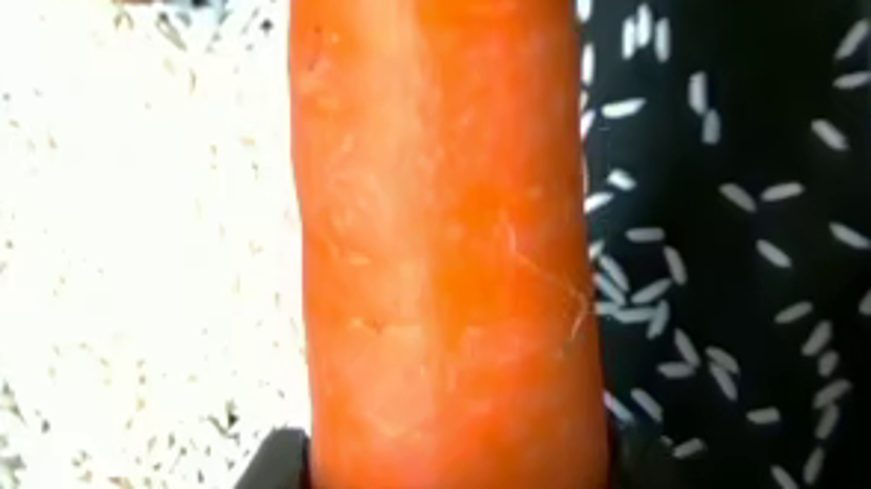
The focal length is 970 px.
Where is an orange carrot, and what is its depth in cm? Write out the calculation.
Pixel: (445, 114)
Opposite edges: (291, 150), (578, 134)
Apparent size = √((578 - 291)² + (150 - 134)²) = 287 px
Real size ≈ 2.4 cm
Depth = focal length × real size / apparent size = 970 × 2.4 / 287 = 8.1 cm
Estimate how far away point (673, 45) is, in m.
0.151
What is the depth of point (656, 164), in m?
0.151
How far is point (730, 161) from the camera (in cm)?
15.1
